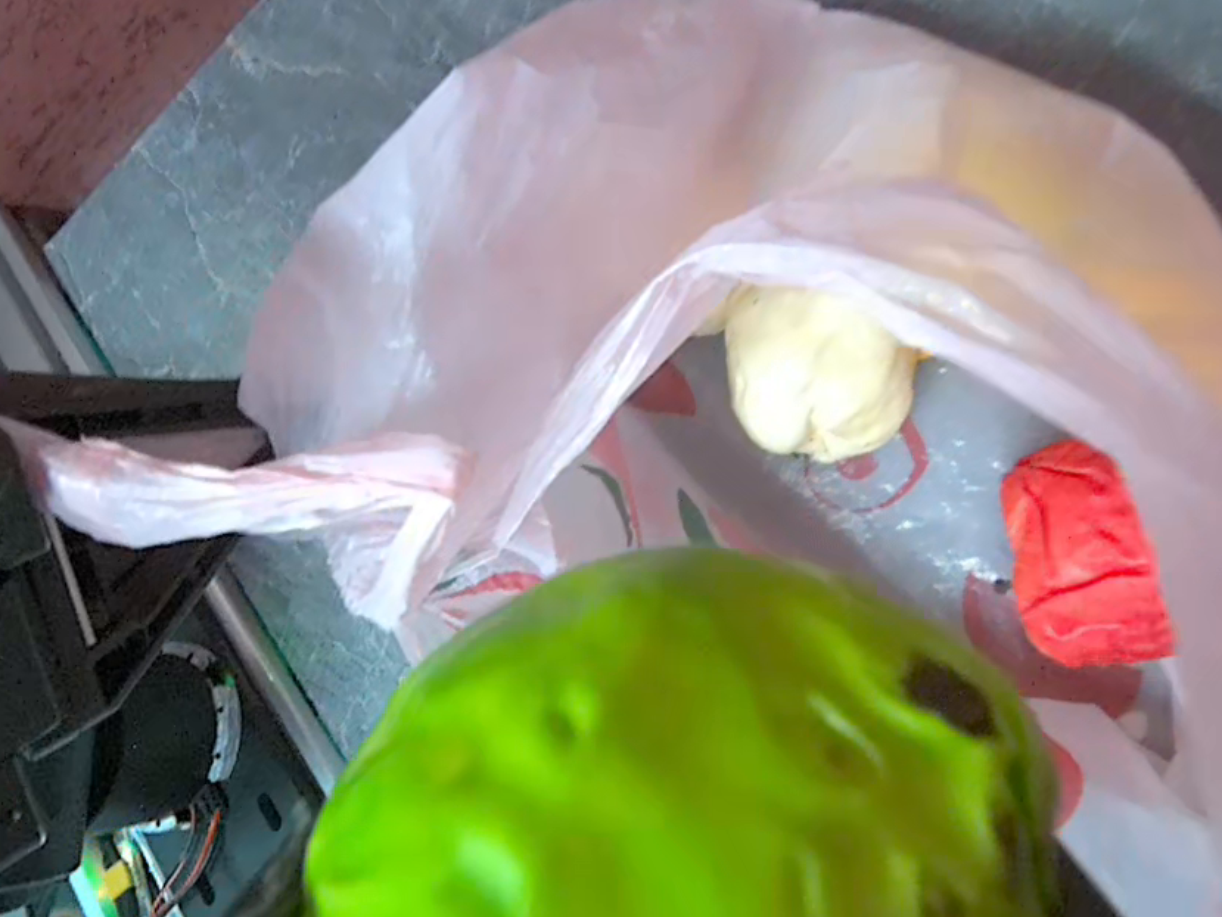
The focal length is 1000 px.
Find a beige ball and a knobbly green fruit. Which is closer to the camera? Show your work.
Beige ball: at (821, 375), depth ≈ 32.2 cm
Knobbly green fruit: at (659, 888), depth ≈ 6.8 cm
Depths: 6.8 < 32.2
Closer: knobbly green fruit
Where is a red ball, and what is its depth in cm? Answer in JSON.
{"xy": [1082, 559], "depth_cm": 28.7}
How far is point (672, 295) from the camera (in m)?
0.221
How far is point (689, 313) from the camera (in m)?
0.231
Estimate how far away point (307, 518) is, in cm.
18.2
